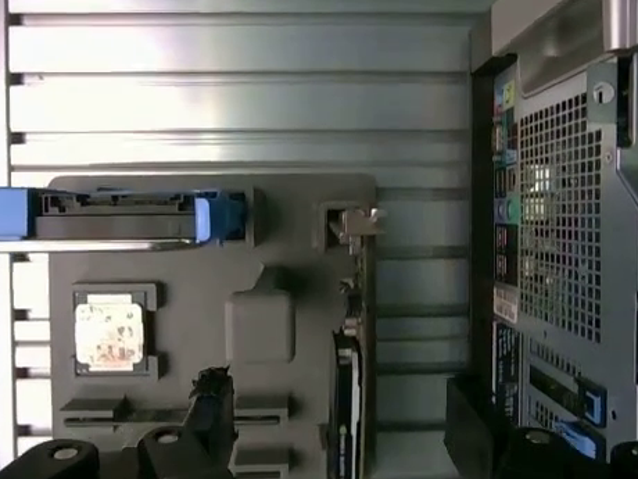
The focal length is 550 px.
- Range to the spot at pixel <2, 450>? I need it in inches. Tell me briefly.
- Somewhere near 14.7 inches.
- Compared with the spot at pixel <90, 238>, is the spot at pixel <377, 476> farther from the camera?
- Yep.
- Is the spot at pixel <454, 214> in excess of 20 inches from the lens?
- Nope.
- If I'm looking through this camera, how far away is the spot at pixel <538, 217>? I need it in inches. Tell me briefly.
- Looks like 11.6 inches.
